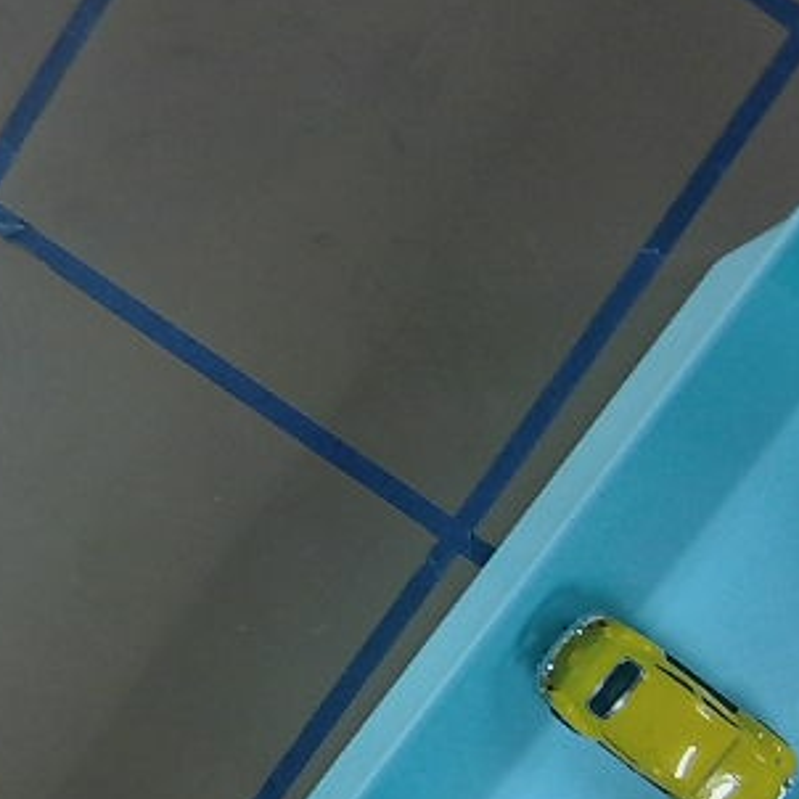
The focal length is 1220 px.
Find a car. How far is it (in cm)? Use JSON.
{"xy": [612, 683], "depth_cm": 47.6}
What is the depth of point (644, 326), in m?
0.492
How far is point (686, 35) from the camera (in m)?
0.477
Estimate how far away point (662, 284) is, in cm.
48.9
